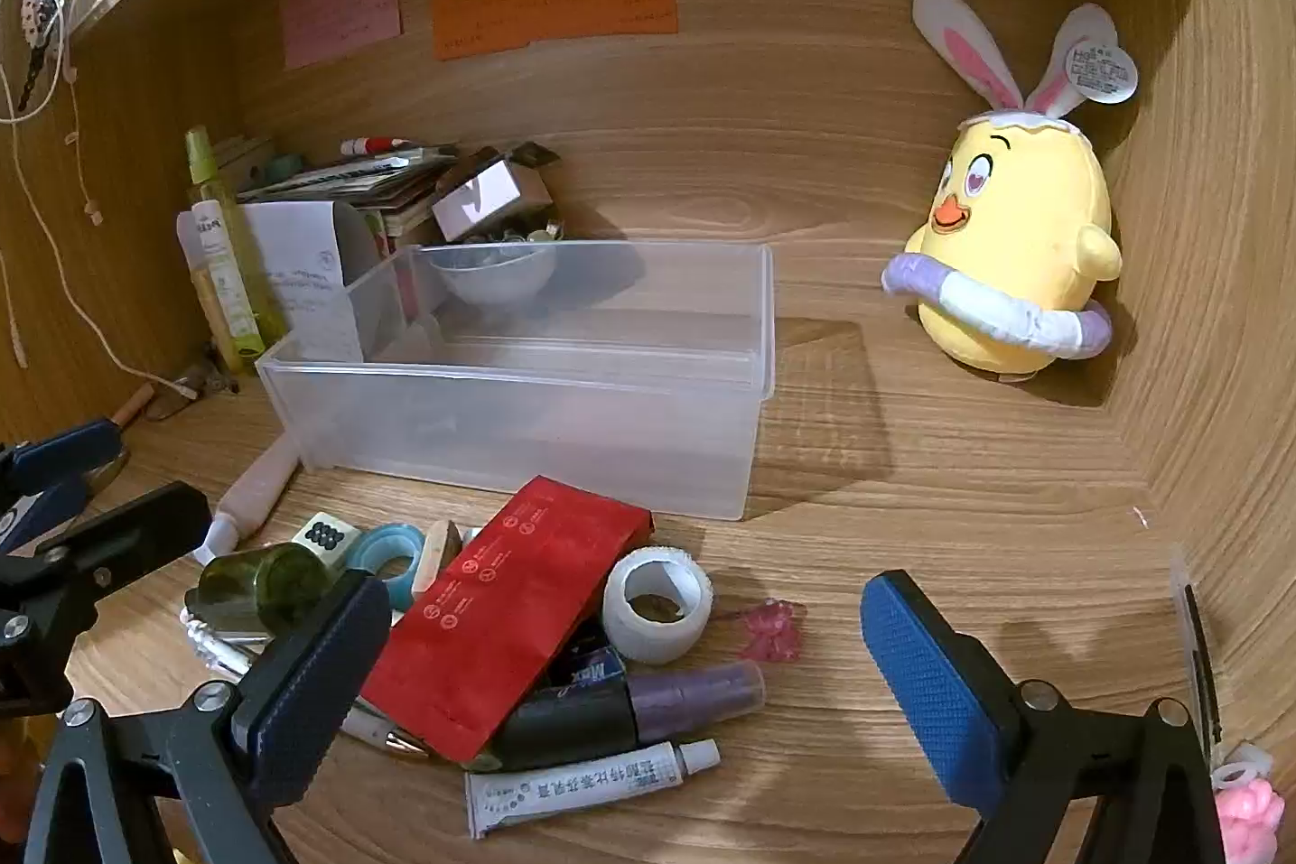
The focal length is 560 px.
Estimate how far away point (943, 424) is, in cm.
28.8
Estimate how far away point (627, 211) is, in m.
0.45
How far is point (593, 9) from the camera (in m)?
0.35
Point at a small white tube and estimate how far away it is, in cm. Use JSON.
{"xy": [517, 797], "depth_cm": 14.4}
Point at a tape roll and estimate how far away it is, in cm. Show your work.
Pixel: (667, 572)
Endpoints: (603, 599), (710, 612)
Size in pixels = sqrt((710 - 603)^2 + (612 - 599)^2) = 108 px
Physical size: about 3.7 cm
Depth = focal length * physical size / size in pixels = 560 * 3.7 / 108 = 19.2 cm
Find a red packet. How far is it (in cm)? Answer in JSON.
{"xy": [452, 671], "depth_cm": 16.3}
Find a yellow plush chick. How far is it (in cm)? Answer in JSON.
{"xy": [1019, 218], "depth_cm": 24.2}
